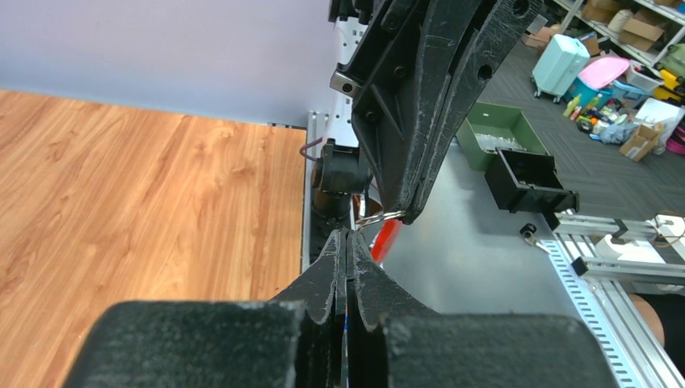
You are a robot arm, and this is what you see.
real distance pixel (543, 282) to pixel (628, 60): 3.84 meters.
estimated 3D distance, pixel (220, 27) to pixel (562, 153): 2.74 meters.
pixel (151, 208) vs pixel (533, 119) nearer camera: Pixel (151, 208).
nearer to lens (pixel (628, 60) / pixel (543, 282)): Pixel (543, 282).
pixel (220, 27) camera depth: 0.68 meters.
Euclidean distance pixel (533, 119) to pixel (151, 208): 3.13 meters.
pixel (667, 176) distance from lens: 2.74 meters.
